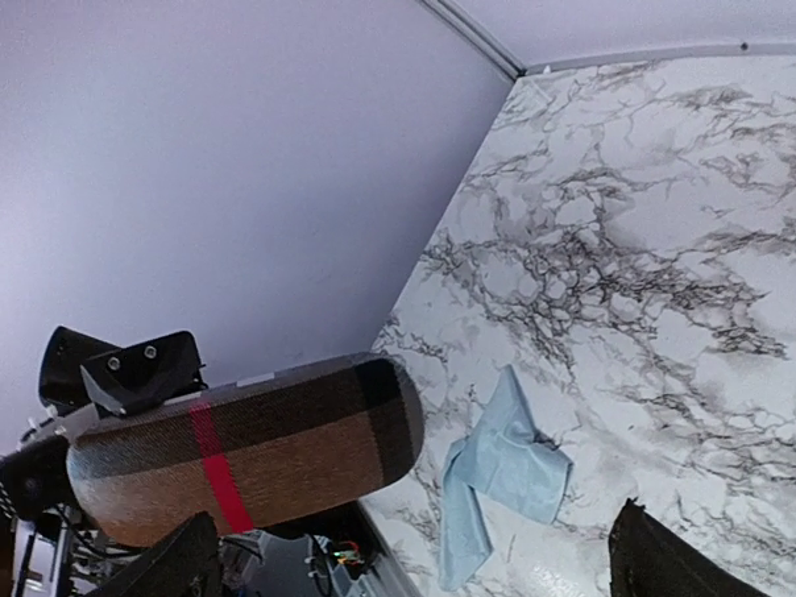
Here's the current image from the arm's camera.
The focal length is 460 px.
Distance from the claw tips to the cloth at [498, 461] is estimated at 37.0 centimeters.
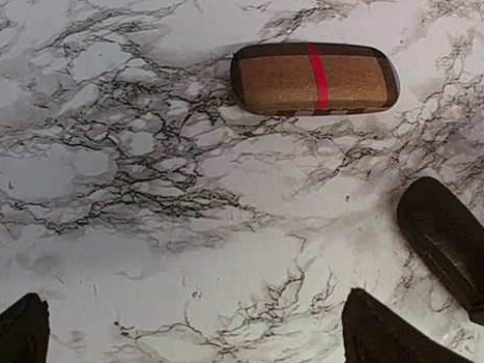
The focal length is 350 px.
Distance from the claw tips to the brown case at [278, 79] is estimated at 21.1 centimeters.
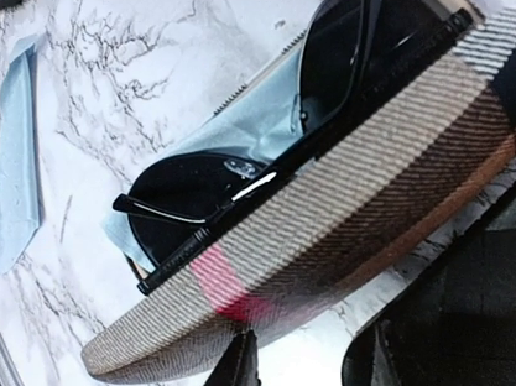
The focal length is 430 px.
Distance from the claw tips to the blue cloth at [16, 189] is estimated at 23.7 centimeters.
